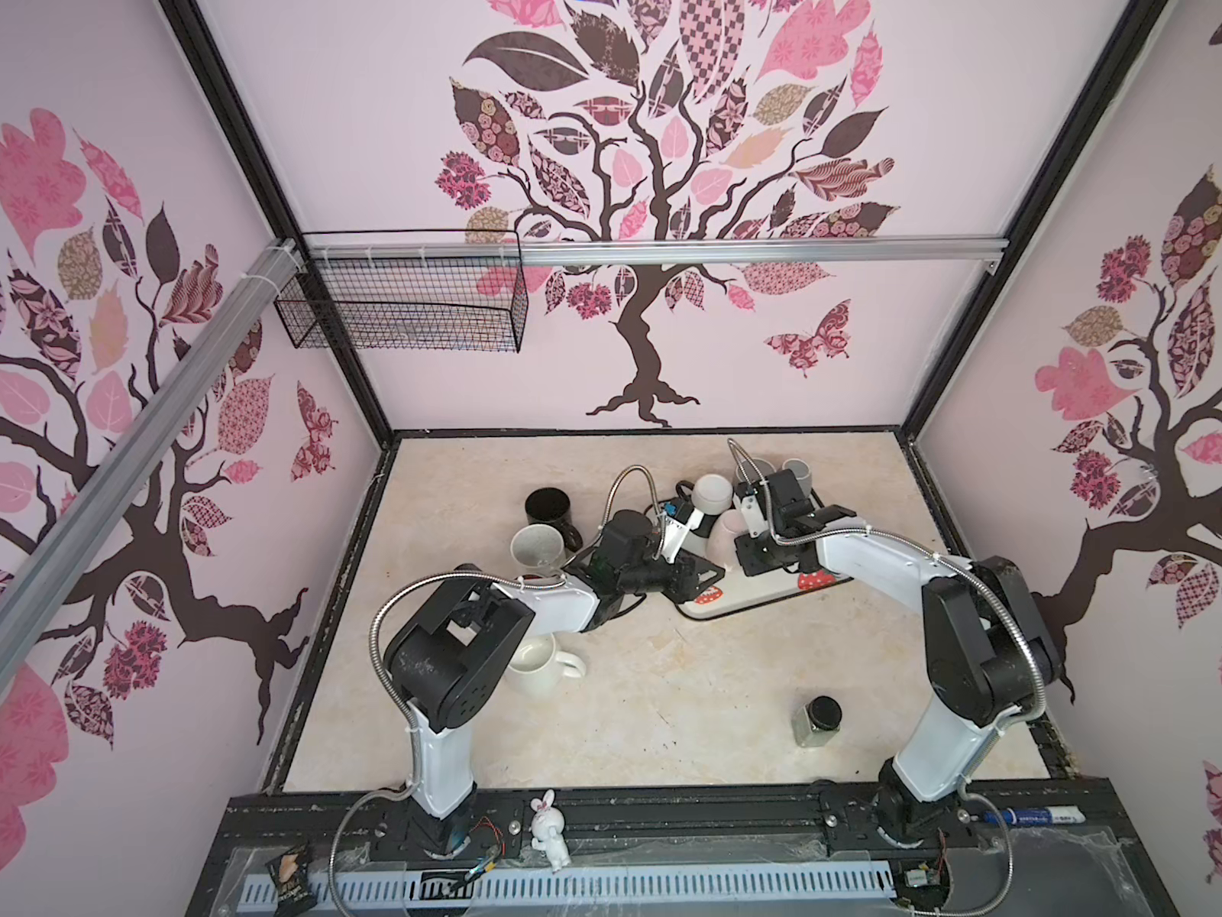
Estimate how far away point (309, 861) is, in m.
0.728
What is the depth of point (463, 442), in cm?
121.9
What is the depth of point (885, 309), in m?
1.086
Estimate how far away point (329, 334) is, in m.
1.017
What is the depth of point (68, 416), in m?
0.558
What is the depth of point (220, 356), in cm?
71.8
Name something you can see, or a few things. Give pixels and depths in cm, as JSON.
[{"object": "black wire basket", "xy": [377, 290], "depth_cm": 96.2}, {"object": "black front base frame", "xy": [1008, 847], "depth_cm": 73.0}, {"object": "horizontal aluminium rail back", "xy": [628, 251], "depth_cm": 94.5}, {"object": "diagonal aluminium rail", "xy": [281, 264], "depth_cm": 84.5}, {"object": "white rabbit figurine", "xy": [548, 819], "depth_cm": 73.6}, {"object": "white slotted cable duct", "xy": [863, 879], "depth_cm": 72.1}]
